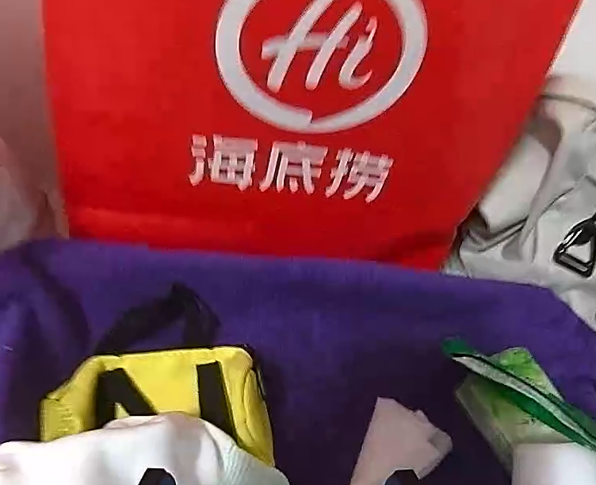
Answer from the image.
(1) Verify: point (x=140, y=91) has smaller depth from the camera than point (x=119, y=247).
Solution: yep
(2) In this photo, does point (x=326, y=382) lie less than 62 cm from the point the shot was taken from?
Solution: yep
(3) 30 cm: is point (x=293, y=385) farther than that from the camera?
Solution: nope
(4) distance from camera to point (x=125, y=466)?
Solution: From the viewpoint of this photo, point (x=125, y=466) is 14.3 cm away.
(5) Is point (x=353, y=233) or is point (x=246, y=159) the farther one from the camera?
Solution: Between point (x=353, y=233) and point (x=246, y=159), the one lying at greater depth is point (x=353, y=233).
